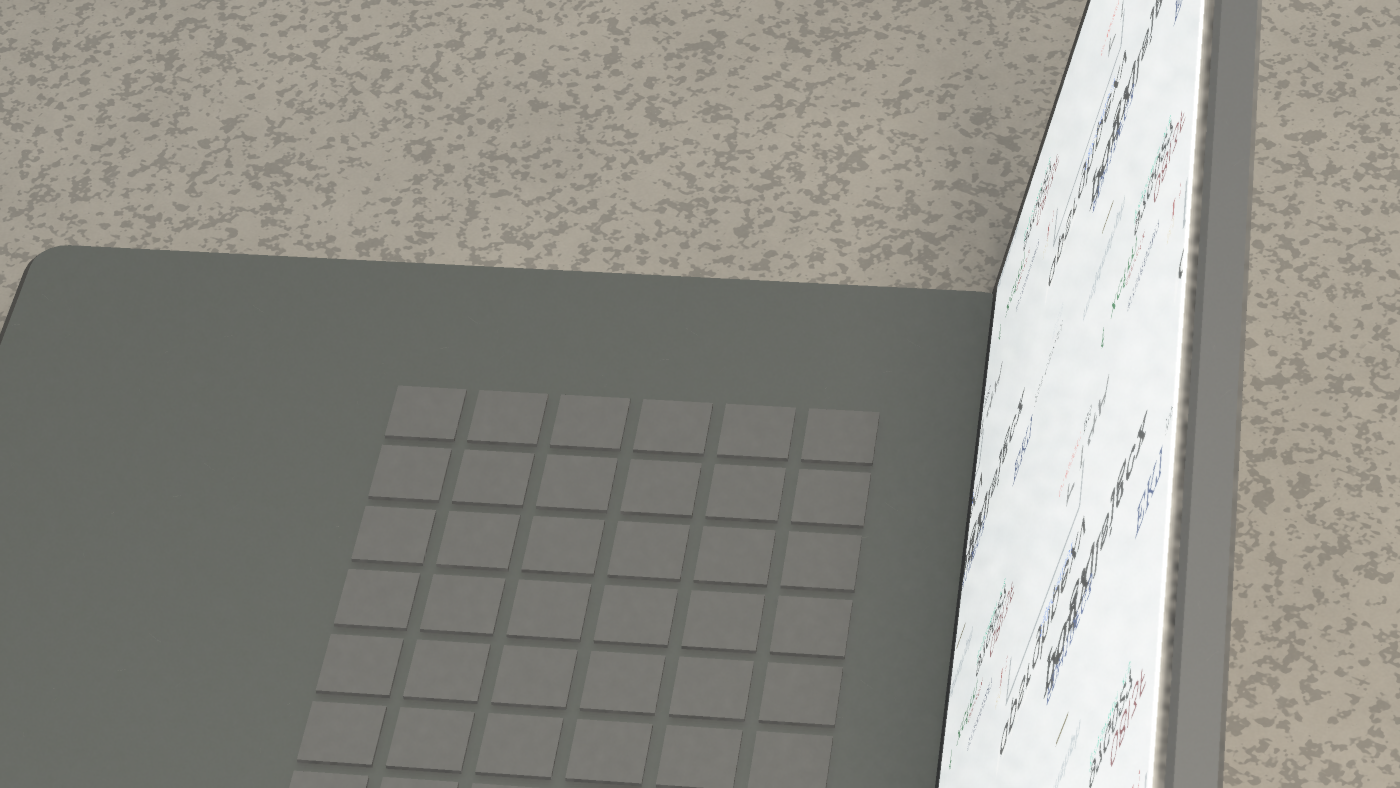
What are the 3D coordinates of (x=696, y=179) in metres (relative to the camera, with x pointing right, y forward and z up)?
(-0.001, 0.929, 0.053)

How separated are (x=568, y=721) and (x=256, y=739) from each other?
6.6cm

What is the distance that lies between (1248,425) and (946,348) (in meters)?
0.071

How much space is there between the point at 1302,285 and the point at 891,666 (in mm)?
160

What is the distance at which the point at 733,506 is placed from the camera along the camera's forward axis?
2.731 feet

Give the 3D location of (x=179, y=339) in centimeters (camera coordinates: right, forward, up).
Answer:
(-12.2, 88.2, 1.3)

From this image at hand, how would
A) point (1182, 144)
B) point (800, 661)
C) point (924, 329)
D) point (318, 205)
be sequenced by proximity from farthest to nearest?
point (318, 205) > point (924, 329) > point (800, 661) > point (1182, 144)

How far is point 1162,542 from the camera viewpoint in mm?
550

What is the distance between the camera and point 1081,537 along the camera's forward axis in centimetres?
63.6

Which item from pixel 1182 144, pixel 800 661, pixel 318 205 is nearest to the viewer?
pixel 1182 144

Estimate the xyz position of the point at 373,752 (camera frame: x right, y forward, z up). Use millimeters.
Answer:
(-68, 789, -75)

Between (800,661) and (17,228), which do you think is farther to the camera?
(17,228)

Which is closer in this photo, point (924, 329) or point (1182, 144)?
point (1182, 144)

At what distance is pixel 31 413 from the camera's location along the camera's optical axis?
868mm

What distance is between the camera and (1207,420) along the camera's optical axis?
0.554 meters

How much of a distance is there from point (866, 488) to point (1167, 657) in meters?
0.309

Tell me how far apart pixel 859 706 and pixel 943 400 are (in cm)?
9.2

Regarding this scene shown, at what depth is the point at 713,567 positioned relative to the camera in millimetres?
820

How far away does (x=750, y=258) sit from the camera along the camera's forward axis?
908mm

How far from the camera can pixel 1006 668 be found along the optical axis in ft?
2.287

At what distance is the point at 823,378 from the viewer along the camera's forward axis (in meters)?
0.860

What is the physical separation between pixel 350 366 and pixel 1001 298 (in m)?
0.151
